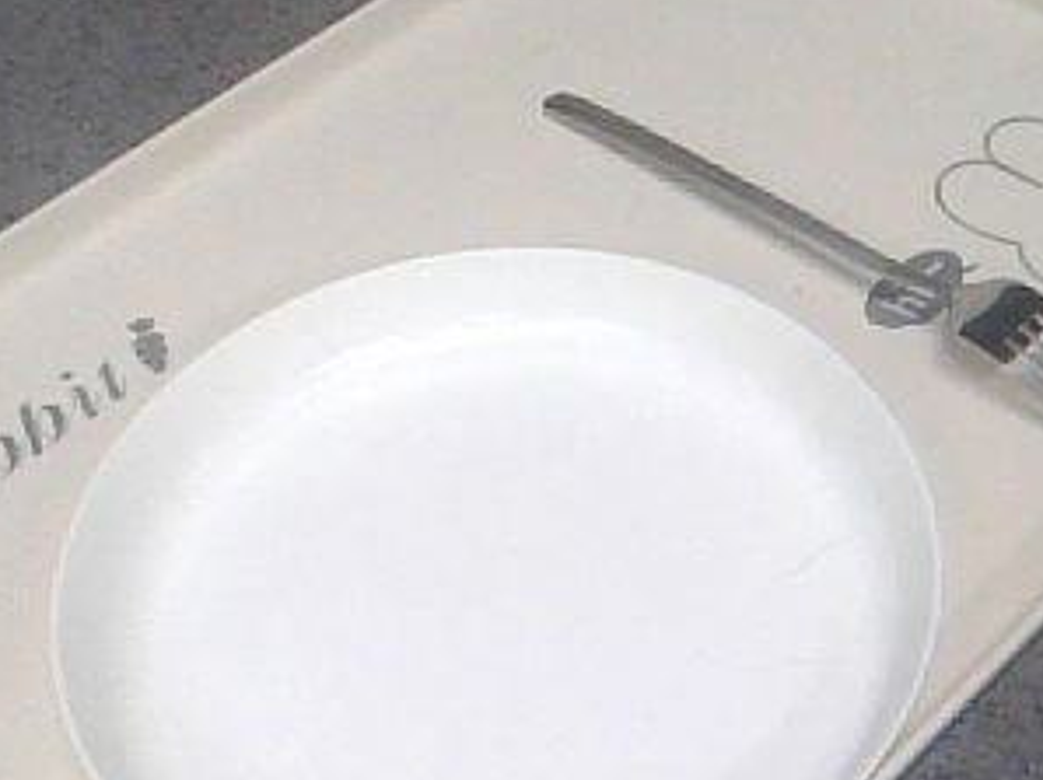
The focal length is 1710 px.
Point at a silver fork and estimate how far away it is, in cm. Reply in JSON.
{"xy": [1006, 320], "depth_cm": 39.7}
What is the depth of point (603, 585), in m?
0.37
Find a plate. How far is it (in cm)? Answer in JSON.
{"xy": [509, 582], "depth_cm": 37.3}
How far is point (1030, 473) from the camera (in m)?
0.39
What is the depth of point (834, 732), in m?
0.34
